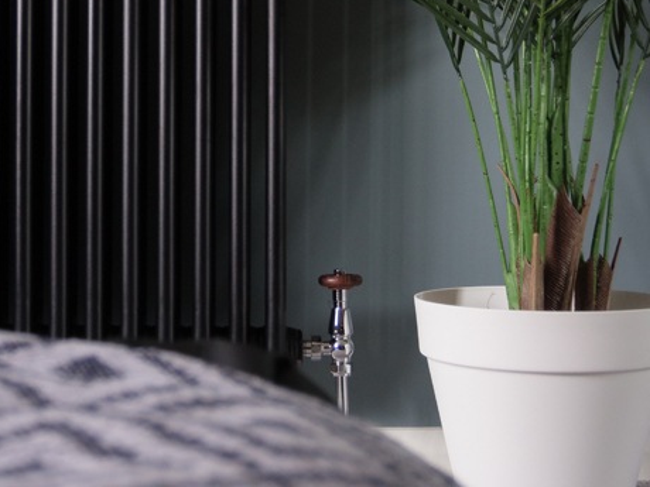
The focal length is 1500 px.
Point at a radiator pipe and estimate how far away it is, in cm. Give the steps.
Location: (337, 335)
Edge pixels: (338, 268), (339, 410)
Apparent size = √((339 - 338)² + (410 - 268)²) = 142 px
Real size ≈ 18.0 cm
Depth = focal length · real size / apparent size = 1500 · 18.0 / 142 = 190.1 cm
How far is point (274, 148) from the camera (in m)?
1.887
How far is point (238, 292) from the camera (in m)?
1.886
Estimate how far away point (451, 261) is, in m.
2.021
